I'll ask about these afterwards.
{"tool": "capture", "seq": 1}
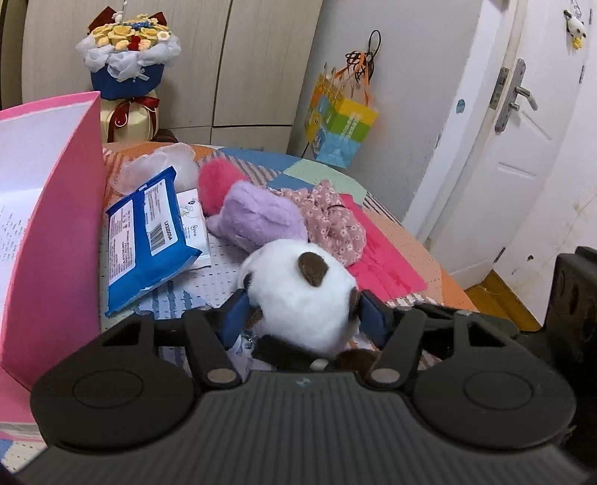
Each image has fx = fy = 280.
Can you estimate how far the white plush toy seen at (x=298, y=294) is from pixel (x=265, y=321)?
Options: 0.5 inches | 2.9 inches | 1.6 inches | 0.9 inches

0.9 inches

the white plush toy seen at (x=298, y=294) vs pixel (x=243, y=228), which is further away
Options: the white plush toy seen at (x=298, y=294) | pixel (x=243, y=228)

pixel (x=243, y=228)

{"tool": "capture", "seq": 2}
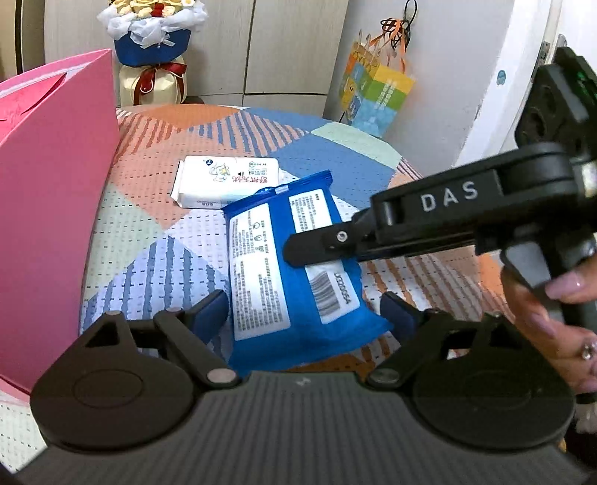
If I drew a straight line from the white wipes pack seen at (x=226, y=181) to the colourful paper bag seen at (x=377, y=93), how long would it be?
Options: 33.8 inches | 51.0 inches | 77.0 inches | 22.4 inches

22.4 inches

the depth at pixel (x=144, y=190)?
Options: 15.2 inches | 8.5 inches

8.5 inches

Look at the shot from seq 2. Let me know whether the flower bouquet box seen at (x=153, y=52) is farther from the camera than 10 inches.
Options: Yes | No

Yes

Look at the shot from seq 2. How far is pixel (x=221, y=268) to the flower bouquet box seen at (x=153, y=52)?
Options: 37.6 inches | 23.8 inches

23.8 inches

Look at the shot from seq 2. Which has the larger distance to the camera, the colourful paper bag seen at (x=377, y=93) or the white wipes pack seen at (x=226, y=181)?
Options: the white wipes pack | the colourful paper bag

the colourful paper bag

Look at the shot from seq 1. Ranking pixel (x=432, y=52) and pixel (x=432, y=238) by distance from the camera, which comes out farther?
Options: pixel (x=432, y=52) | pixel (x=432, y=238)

pixel (x=432, y=238)

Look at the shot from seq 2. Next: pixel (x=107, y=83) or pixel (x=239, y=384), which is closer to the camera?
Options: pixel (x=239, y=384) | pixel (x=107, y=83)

pixel (x=239, y=384)

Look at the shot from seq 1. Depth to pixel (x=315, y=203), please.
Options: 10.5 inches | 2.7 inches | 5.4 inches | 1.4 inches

10.5 inches

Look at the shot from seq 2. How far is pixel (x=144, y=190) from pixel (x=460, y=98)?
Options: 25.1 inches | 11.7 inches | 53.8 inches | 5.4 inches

25.1 inches

